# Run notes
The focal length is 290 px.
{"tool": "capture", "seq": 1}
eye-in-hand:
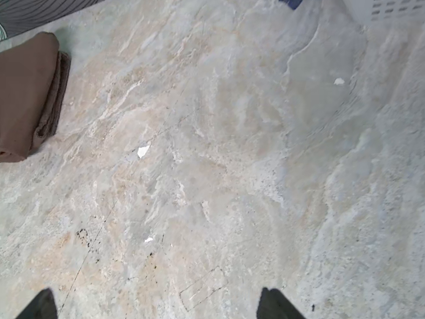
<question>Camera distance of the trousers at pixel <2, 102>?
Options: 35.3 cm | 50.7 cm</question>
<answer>50.7 cm</answer>
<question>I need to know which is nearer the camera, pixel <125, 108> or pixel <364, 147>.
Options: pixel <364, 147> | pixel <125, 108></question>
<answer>pixel <364, 147></answer>
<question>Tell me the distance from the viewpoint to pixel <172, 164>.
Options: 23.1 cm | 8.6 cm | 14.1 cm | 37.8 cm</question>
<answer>37.8 cm</answer>
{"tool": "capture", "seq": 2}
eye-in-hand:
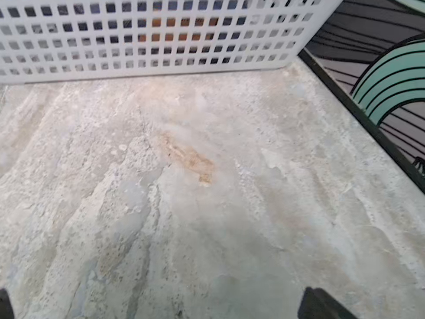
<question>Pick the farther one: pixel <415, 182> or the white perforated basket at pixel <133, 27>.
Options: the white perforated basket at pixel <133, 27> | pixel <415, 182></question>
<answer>pixel <415, 182></answer>
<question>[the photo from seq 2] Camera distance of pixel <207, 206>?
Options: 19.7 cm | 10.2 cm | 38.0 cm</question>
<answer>19.7 cm</answer>
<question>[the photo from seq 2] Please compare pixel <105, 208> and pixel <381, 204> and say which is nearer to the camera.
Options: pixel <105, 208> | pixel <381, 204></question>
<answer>pixel <105, 208></answer>
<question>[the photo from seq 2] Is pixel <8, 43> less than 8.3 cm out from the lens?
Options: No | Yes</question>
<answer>No</answer>
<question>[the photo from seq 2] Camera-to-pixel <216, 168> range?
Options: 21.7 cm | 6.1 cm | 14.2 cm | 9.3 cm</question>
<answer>21.7 cm</answer>
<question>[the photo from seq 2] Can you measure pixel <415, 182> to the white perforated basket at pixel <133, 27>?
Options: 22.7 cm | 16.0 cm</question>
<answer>22.7 cm</answer>
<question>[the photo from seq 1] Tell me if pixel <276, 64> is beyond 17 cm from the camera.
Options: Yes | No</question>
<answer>Yes</answer>
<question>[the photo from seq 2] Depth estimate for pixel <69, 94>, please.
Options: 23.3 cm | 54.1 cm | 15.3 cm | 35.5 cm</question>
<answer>23.3 cm</answer>
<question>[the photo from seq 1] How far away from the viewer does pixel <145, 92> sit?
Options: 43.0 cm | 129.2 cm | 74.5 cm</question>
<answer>43.0 cm</answer>
